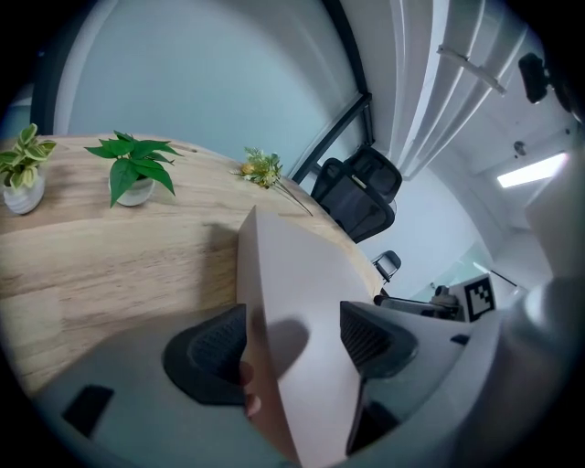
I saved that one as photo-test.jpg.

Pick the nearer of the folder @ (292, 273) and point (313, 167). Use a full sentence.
Weighing the folder @ (292, 273) against point (313, 167) for camera distance, the nearer is the folder @ (292, 273).

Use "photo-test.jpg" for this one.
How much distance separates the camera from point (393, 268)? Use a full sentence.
Looking through the camera, point (393, 268) is about 2339 millimetres away.

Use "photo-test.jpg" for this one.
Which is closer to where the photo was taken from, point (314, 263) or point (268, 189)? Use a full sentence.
Checking point (314, 263) against point (268, 189), the one with less depth is point (314, 263).

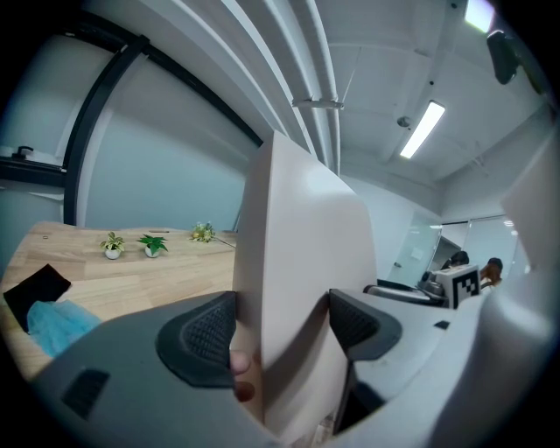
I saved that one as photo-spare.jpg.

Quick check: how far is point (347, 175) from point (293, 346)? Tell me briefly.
Straight-line distance, point (347, 175) to point (293, 346): 3502 millimetres.

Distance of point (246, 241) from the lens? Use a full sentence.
The picture puts point (246, 241) at a depth of 89 millimetres.

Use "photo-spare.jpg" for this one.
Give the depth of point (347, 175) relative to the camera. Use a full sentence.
The depth of point (347, 175) is 2898 millimetres.

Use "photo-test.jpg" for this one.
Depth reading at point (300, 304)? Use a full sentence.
Point (300, 304) is at a depth of 114 millimetres.

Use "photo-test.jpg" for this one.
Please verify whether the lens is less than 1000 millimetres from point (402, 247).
No

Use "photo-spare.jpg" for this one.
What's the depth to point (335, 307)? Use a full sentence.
In camera coordinates, point (335, 307) has a depth of 76 millimetres.

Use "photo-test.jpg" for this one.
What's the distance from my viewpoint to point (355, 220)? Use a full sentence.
Measured from the camera, point (355, 220) is 727 millimetres away.

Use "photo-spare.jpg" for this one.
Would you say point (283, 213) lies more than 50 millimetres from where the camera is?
Yes

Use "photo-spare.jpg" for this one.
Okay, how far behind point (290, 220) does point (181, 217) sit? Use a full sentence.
From the camera, point (181, 217) is more distant than point (290, 220) by 938 millimetres.

